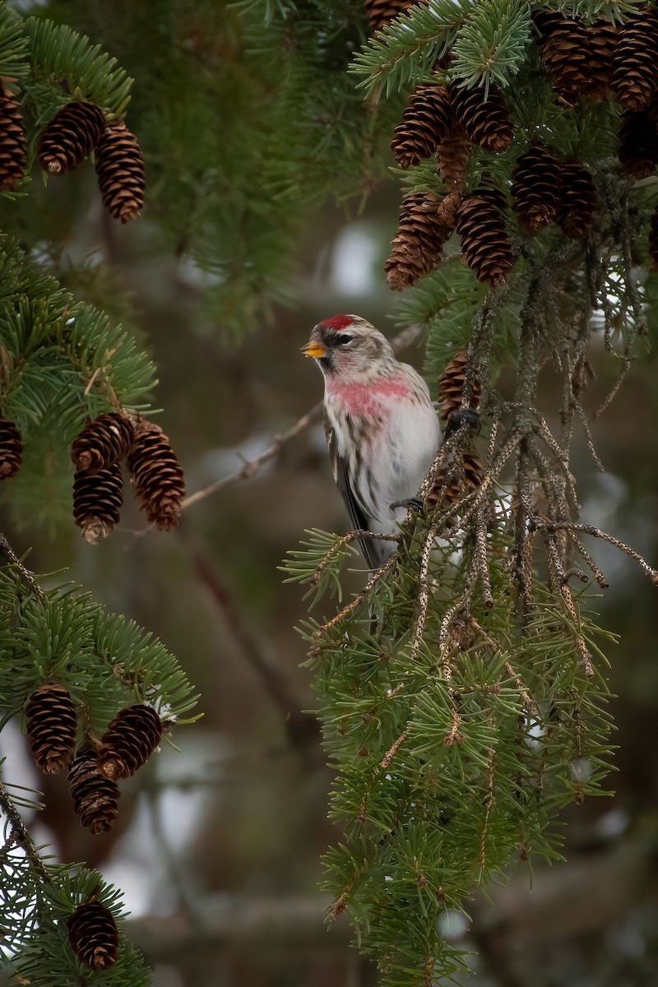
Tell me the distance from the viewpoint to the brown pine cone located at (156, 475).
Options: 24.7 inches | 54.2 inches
24.7 inches
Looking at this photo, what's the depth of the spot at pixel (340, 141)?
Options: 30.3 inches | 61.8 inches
30.3 inches
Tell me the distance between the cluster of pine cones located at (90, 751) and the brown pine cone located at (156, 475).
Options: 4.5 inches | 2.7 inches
4.5 inches
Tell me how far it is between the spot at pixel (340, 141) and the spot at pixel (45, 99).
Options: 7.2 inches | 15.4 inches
7.2 inches
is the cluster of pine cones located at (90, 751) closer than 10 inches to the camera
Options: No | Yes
No
